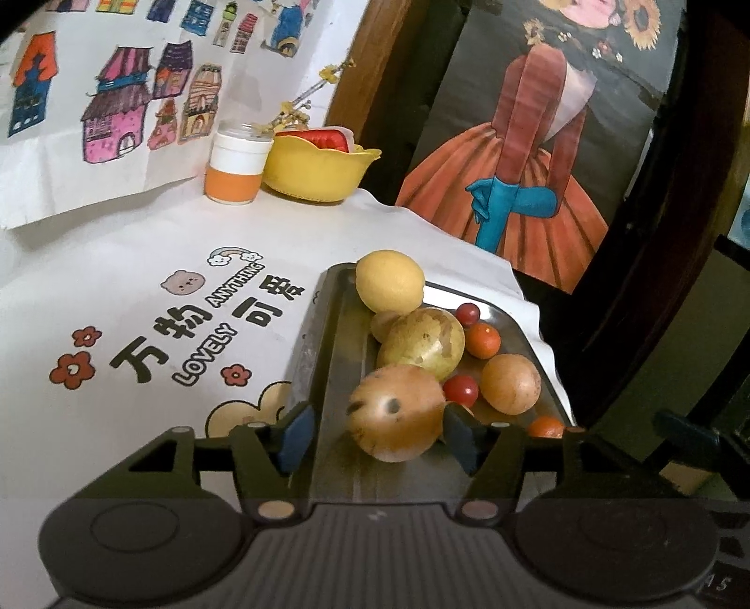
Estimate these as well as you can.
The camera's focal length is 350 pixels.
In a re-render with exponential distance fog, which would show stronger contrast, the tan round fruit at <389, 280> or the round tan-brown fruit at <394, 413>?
the round tan-brown fruit
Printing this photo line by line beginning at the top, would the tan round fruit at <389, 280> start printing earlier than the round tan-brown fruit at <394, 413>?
yes
